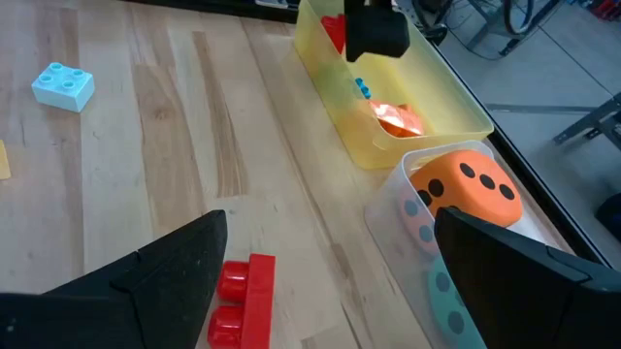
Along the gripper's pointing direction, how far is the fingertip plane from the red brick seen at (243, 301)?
About 0.076 m.

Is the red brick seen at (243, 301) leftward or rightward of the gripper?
Left.

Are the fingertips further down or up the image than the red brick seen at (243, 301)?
Up.

